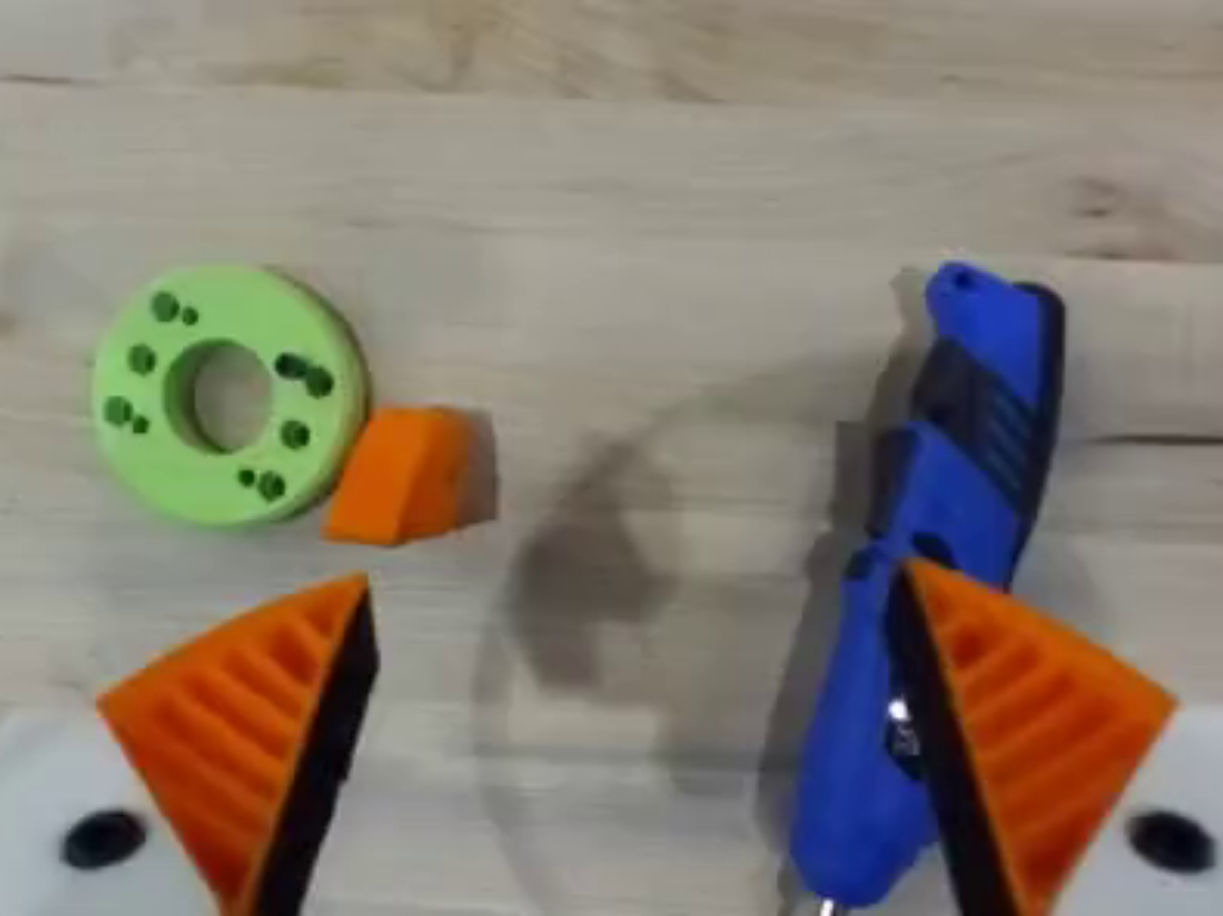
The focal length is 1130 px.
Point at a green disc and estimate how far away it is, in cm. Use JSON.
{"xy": [208, 307], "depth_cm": 37.3}
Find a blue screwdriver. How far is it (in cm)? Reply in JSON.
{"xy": [967, 459], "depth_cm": 34.4}
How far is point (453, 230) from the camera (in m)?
0.386
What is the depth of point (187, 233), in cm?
39.2
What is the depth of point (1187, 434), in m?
0.376
